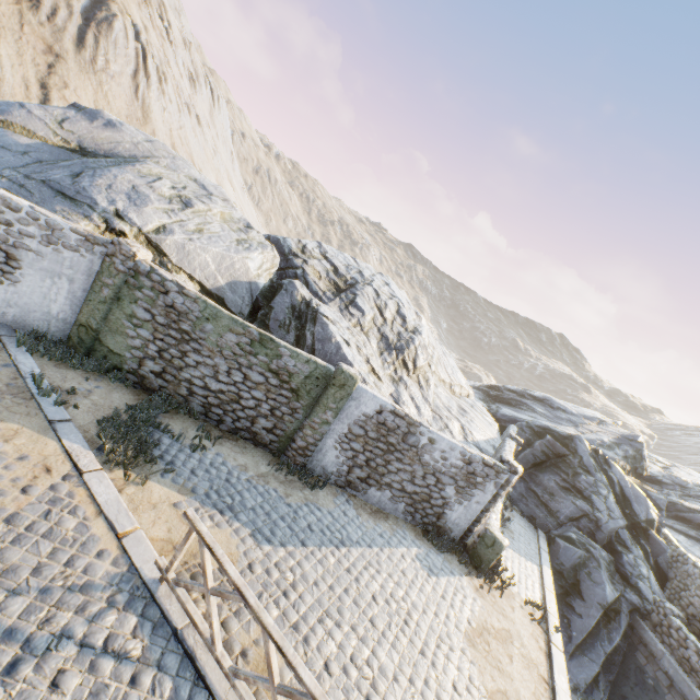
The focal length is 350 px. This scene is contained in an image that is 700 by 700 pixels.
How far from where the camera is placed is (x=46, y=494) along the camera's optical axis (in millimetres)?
5543

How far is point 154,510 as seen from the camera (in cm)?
635

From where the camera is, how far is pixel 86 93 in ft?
82.0

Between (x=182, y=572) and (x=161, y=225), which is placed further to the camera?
(x=161, y=225)

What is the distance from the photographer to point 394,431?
10.0 m

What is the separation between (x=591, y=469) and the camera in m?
17.6

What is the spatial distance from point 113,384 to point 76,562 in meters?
4.89

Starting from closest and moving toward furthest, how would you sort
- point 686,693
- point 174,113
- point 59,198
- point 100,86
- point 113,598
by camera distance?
point 113,598, point 59,198, point 686,693, point 100,86, point 174,113

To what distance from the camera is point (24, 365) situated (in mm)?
7625

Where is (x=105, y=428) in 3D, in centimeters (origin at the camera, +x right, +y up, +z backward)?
(-505, -161, -723)

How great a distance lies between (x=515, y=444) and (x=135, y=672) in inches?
603

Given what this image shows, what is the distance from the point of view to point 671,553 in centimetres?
1648

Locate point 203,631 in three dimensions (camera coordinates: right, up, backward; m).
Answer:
(-2.01, -3.89, -4.83)

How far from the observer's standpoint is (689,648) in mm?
12523

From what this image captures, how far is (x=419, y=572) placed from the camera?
8977 millimetres

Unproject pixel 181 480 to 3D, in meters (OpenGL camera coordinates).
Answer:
(-3.53, -2.73, -7.30)

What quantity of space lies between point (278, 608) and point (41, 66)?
34031 millimetres

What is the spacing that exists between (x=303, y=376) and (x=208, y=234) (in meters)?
6.06

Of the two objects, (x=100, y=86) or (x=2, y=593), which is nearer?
(x=2, y=593)

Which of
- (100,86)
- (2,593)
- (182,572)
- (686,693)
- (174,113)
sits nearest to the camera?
(2,593)

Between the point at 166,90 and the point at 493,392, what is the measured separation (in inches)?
1656

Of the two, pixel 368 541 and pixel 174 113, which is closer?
pixel 368 541

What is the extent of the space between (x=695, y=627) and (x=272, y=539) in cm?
1742
